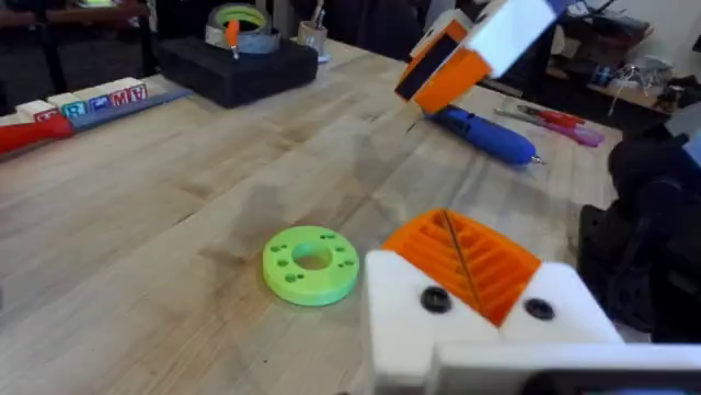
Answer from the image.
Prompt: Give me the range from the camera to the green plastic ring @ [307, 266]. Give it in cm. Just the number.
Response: 37.8

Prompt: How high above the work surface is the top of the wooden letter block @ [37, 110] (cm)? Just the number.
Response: 2.8

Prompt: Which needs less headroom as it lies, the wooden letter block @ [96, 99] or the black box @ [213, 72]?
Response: wooden letter block

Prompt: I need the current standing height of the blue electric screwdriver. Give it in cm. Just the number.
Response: 3.9

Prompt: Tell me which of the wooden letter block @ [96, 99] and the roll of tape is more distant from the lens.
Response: roll of tape

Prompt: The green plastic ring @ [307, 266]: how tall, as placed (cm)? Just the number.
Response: 2.1

